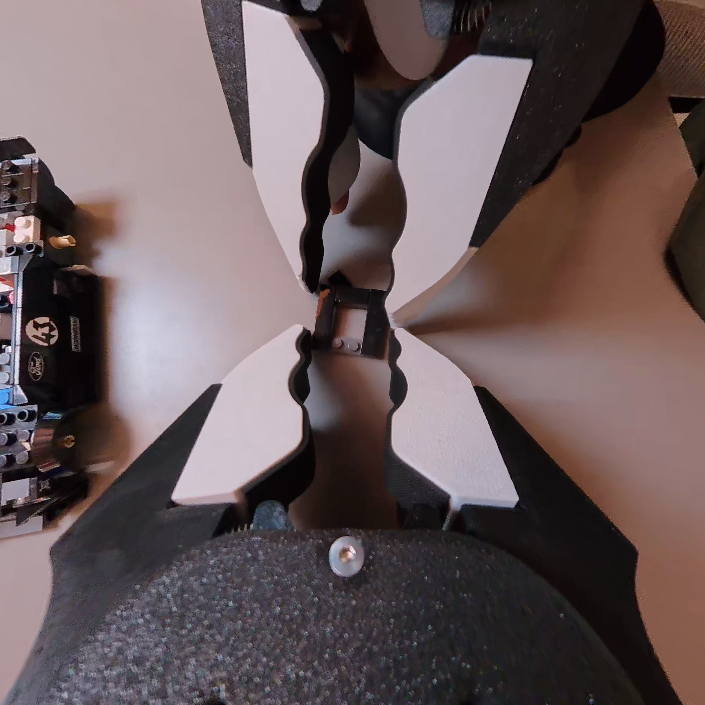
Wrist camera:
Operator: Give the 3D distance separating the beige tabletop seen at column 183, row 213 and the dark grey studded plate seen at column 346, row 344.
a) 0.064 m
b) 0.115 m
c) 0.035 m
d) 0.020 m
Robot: b) 0.115 m
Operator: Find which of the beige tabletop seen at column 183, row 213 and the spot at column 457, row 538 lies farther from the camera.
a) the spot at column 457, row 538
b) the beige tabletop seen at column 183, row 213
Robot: b) the beige tabletop seen at column 183, row 213
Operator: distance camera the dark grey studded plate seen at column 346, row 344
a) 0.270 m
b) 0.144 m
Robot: b) 0.144 m
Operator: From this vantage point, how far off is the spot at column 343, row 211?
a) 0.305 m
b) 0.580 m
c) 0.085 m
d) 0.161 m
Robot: d) 0.161 m
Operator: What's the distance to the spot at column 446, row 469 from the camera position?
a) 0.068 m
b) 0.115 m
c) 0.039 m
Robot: a) 0.068 m
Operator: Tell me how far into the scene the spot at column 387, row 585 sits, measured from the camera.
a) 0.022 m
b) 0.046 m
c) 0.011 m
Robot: b) 0.046 m
